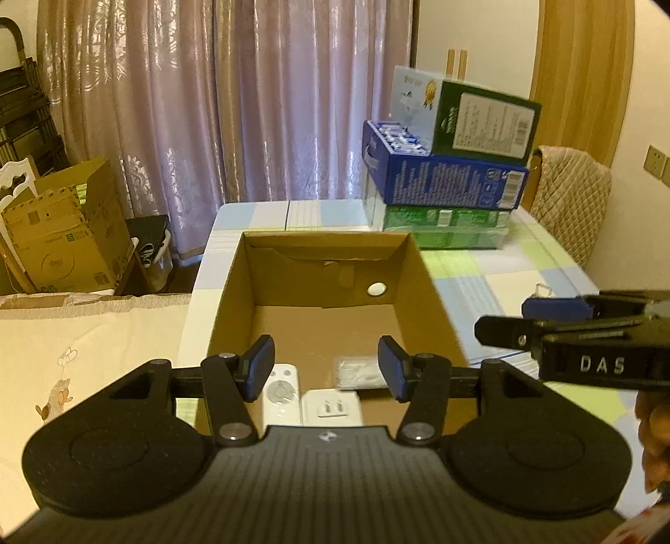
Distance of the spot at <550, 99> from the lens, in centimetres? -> Its depth is about 58.4 centimetres.
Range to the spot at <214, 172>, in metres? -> 1.434 metres from the camera.
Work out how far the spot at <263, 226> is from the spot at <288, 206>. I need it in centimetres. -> 9.5 centimetres or so.
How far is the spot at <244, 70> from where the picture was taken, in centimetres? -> Close to 112.9 centimetres.
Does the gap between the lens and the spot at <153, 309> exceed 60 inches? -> no
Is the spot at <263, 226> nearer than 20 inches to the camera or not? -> no
